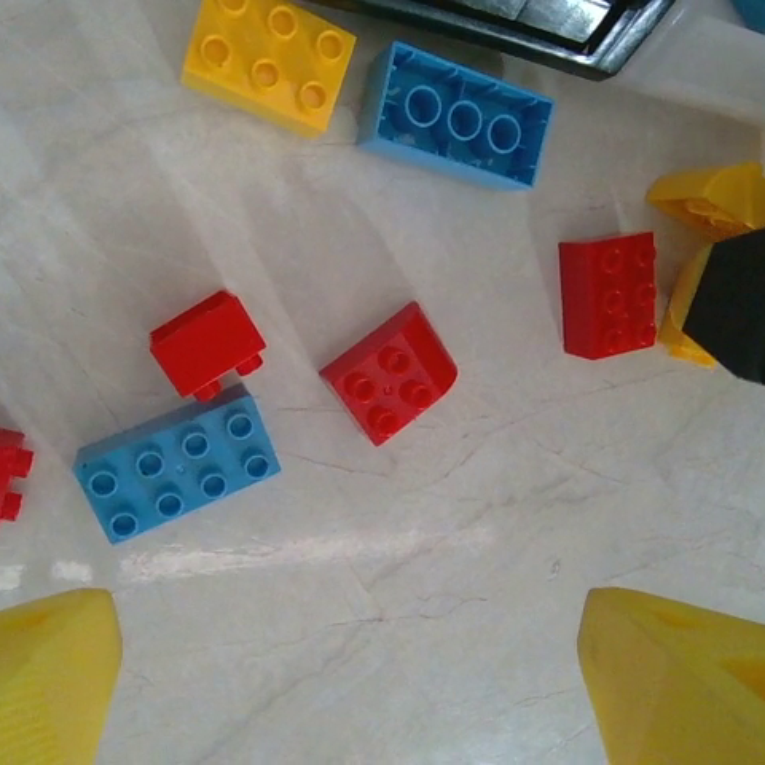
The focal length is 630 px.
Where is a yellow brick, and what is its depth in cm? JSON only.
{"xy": [271, 61], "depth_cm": 19.0}
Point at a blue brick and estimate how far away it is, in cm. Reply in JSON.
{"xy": [458, 115], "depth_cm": 21.9}
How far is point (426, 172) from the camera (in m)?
0.236
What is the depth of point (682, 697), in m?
0.067
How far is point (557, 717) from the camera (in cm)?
32.0
